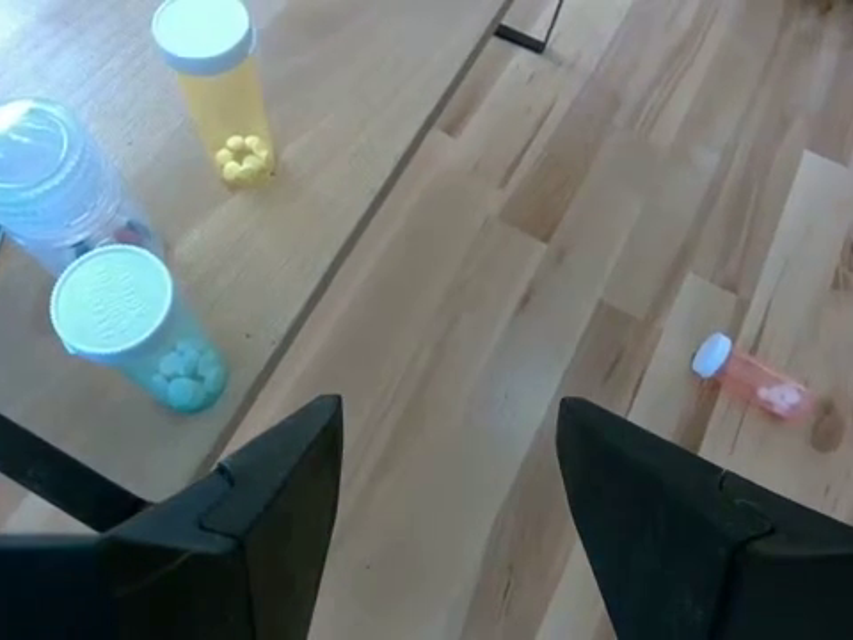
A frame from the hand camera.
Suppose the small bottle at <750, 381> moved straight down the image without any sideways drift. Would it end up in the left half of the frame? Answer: no
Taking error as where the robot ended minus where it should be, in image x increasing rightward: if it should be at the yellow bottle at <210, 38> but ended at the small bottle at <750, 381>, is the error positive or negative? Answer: positive
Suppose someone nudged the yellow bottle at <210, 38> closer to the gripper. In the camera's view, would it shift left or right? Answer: right
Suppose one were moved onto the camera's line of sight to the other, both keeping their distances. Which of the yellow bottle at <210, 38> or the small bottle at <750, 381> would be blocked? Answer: the small bottle
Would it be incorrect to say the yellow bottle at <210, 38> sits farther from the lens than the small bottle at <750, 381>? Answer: yes
